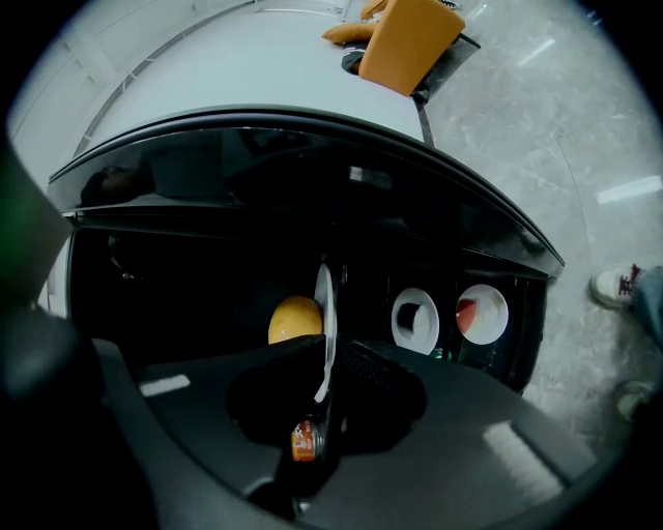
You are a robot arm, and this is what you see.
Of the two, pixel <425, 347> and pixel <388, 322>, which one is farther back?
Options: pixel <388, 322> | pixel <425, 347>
pixel <388, 322>
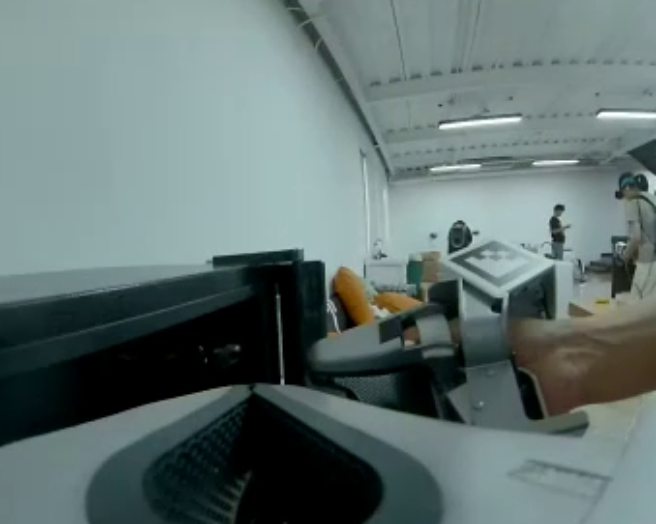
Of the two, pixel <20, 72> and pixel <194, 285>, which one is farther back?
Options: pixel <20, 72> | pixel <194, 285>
pixel <20, 72>
